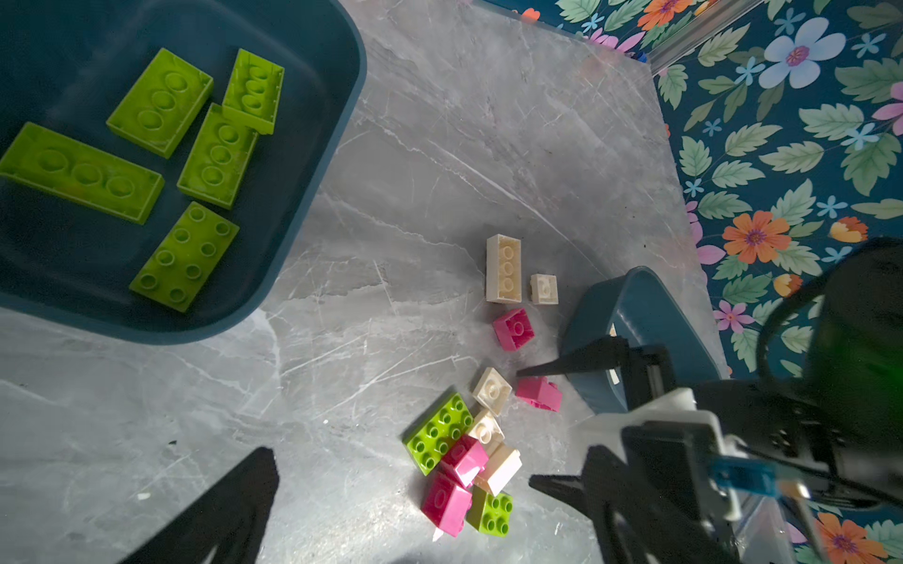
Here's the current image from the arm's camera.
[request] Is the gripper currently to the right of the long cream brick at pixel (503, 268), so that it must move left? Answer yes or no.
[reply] No
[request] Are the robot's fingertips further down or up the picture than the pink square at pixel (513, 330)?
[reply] Down
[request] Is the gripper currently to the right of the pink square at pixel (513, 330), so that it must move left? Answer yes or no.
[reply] No
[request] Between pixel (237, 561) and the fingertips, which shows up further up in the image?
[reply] The fingertips
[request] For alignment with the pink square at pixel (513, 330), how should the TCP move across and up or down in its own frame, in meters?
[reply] 0.082 meters right, then 0.094 meters down
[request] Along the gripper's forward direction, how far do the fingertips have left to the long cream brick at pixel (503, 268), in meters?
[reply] 0.235 meters
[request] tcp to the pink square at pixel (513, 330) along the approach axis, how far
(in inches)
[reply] 8.1 inches
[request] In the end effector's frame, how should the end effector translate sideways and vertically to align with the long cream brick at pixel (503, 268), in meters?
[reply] 0.073 meters right, then 0.043 meters down
